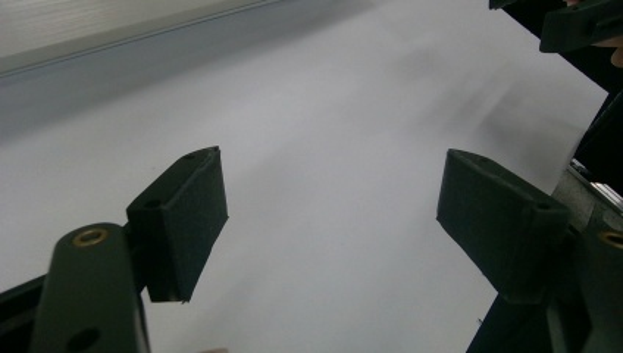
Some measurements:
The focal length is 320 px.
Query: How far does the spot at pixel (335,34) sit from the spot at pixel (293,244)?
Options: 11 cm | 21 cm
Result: 21 cm
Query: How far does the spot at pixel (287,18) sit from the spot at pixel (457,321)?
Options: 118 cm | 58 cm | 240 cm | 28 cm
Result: 28 cm
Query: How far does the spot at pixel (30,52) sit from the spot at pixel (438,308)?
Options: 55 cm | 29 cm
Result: 29 cm
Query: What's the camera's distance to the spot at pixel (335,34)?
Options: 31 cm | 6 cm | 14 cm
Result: 31 cm
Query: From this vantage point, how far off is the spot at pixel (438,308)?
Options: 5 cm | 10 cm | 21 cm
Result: 21 cm
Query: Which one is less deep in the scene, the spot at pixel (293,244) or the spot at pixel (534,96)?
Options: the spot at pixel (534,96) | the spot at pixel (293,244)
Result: the spot at pixel (293,244)
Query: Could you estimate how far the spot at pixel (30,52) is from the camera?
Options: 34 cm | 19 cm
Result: 19 cm
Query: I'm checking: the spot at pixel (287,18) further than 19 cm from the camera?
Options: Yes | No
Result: Yes
